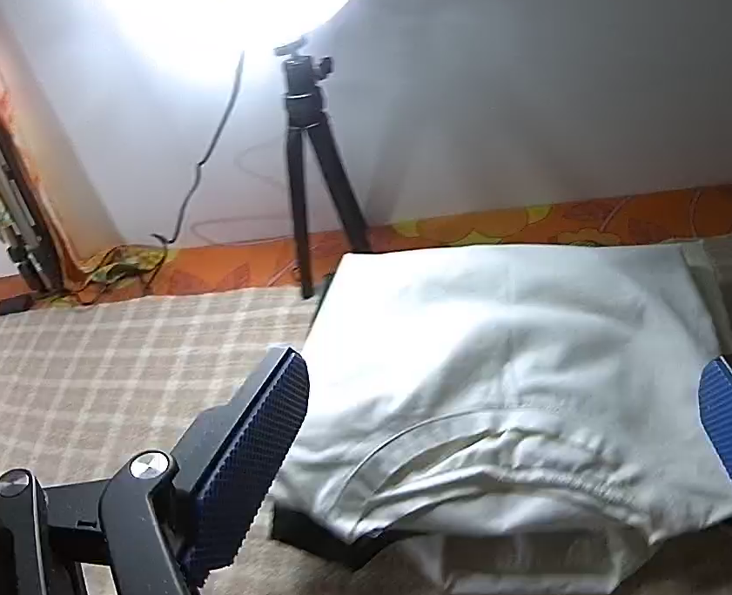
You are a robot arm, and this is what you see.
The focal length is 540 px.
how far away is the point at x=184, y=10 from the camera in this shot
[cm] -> It's roughly 37.7 centimeters from the lens.
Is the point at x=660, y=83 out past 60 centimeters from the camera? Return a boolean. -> False
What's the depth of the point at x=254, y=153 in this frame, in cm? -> Approximately 50.0 centimeters.
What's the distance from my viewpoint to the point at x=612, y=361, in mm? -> Depth: 291 millimeters.
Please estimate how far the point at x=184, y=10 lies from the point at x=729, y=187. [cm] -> I'd say 55.8 centimeters.
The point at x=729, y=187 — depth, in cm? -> Close to 46.2 centimeters.
